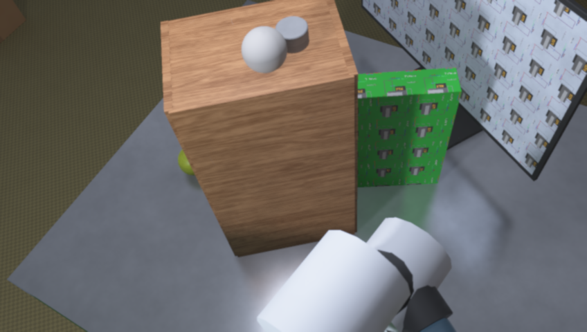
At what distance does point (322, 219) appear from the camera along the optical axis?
3.106 feet

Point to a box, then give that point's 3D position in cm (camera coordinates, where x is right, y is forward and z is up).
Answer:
(405, 125), at (19.3, 89.9, 7.0)

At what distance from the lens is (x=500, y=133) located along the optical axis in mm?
971

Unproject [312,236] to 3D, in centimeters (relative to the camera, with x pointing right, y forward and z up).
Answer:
(3.6, 99.7, -13.4)

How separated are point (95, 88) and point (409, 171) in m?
1.91

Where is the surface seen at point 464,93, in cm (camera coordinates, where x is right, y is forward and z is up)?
(33.4, 101.6, 14.1)

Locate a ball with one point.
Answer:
(264, 49)

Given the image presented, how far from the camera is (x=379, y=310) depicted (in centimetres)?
46.2

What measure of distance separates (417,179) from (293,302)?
0.65 meters

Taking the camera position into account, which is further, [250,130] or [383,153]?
[383,153]

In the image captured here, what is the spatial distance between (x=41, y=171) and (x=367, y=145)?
5.860 ft

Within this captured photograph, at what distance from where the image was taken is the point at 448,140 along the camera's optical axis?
3.070ft

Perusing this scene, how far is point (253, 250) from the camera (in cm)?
100.4

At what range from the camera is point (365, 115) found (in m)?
0.88

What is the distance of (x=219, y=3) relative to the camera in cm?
273.0

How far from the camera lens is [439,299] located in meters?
0.59

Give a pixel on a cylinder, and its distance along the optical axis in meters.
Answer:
[294,33], 0.657 meters

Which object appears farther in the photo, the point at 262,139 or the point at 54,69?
the point at 54,69

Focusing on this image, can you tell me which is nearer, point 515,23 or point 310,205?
point 515,23

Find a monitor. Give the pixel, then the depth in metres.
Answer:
(500, 65), 0.879 metres

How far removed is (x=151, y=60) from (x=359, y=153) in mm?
1846
